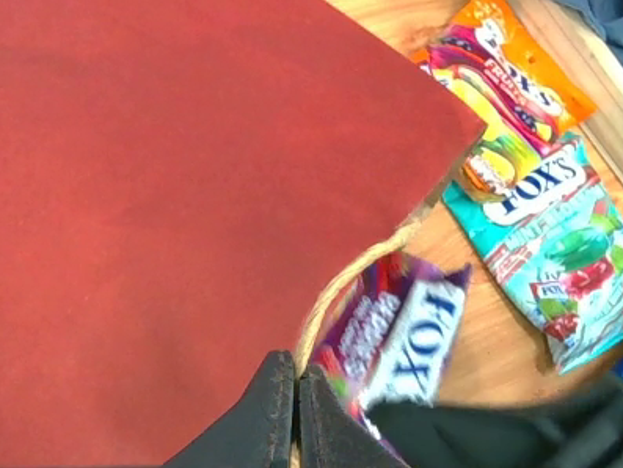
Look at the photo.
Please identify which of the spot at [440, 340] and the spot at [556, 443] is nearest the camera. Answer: The spot at [556, 443].
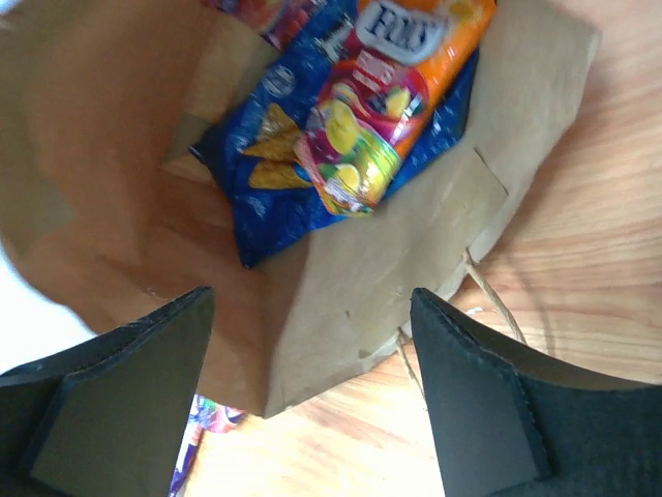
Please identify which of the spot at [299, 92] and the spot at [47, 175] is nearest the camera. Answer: The spot at [47, 175].
